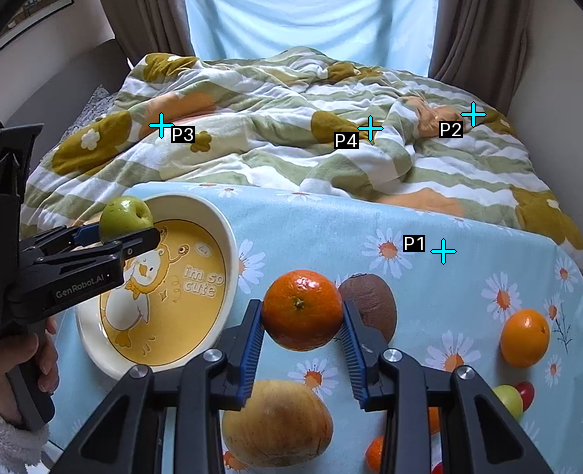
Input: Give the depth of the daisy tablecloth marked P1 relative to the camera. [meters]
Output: 0.231
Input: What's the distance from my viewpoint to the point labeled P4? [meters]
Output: 0.625
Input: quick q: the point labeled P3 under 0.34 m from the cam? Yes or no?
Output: no
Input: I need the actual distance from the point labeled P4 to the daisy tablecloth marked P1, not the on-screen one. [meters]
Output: 0.508
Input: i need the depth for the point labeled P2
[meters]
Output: 0.649
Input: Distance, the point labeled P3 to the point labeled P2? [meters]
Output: 1.067
